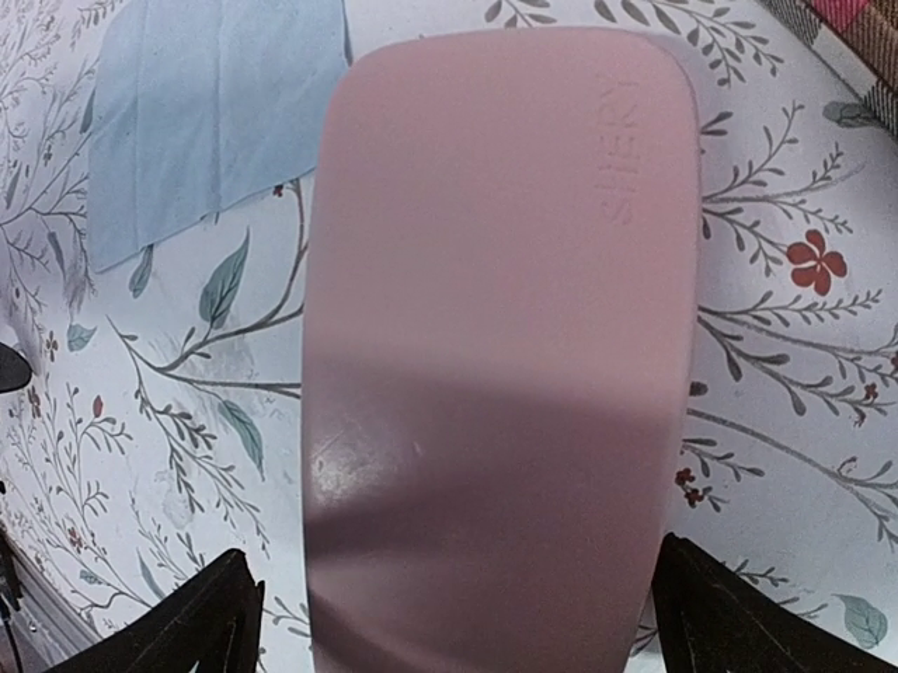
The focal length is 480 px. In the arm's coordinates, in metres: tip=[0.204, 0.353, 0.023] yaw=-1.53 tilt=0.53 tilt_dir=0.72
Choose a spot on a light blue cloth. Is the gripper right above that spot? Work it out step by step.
Light blue cloth: pixel (216, 87)
Where the gripper would land: (457, 578)
Gap right in the picture: about -0.087 m
Gap up in the picture: about 0.136 m
Picture right, in the arm's axes = (cos(yaw), sin(yaw)) = (cos(-1.53), sin(-1.53)) = (0.041, -0.999)
Picture up, in the arm's axes = (-sin(yaw), cos(yaw)) = (0.999, 0.041)
Move = gap right * picture right + gap up * picture up = -0.087 * (0.041, -0.999) + 0.136 * (0.999, 0.041) = (0.132, 0.092) m
New position = tip + move = (0.204, 0.353) + (0.132, 0.092) = (0.336, 0.445) m
Length of the move = sqrt(0.132^2 + 0.092^2) = 0.161 m
Lined up (within 0.02 m)? 0.161 >= 0.02, so no
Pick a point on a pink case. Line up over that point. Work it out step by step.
Pink case: pixel (500, 300)
Where the gripper would land: (457, 578)
Gap right in the picture: about 0.013 m
Gap up in the picture: about 0.059 m
Picture right, in the arm's axes = (cos(yaw), sin(yaw)) = (cos(-1.53), sin(-1.53)) = (0.041, -0.999)
Picture up, in the arm's axes = (-sin(yaw), cos(yaw)) = (0.999, 0.041)
Move = gap right * picture right + gap up * picture up = 0.013 * (0.041, -0.999) + 0.059 * (0.999, 0.041) = (0.059, -0.011) m
New position = tip + move = (0.204, 0.353) + (0.059, -0.011) = (0.263, 0.342) m
Length of the move = sqrt(0.059^2 + (-0.011)^2) = 0.060 m
Lined up to begin with (within 0.02 m)? 0.060 >= 0.02, so no
